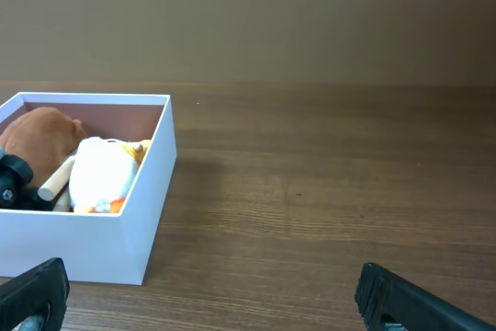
How long is a straight line from the fingertips to the brown plush? A rough figure will do. 11 inches
